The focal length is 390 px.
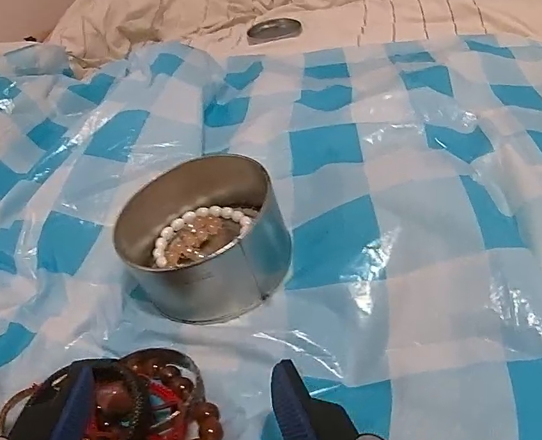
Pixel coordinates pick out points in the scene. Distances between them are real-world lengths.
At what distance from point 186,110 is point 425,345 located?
280mm

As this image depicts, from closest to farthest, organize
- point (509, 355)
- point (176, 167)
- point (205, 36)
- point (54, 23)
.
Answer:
point (509, 355) → point (176, 167) → point (205, 36) → point (54, 23)

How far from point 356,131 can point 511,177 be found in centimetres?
13.1

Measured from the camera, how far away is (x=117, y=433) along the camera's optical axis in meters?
0.149

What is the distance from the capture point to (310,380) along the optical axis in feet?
0.573

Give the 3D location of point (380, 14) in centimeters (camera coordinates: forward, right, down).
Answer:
(64.0, 22.0, -38.0)

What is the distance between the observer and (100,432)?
0.149 meters

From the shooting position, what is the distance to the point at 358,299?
20.1 centimetres

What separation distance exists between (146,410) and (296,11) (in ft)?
2.623

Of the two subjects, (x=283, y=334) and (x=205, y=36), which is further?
(x=205, y=36)

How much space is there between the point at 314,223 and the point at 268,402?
118 mm

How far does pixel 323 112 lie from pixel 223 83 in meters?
0.166

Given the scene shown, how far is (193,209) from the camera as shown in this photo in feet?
0.897

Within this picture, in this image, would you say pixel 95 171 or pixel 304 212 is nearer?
pixel 304 212

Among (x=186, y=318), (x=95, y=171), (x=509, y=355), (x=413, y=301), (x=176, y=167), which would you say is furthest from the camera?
(x=95, y=171)

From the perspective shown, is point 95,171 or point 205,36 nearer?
point 95,171

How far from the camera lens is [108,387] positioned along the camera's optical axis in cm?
16.8

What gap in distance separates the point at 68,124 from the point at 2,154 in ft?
0.370

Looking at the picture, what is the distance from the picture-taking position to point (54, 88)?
0.500 metres

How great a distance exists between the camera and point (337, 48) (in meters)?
0.531

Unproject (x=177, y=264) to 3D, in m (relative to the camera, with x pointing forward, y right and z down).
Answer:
(0.243, -0.059, 0.028)

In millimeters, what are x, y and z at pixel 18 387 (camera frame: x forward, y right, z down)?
(175, -142, 95)

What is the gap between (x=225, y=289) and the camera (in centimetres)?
20.3
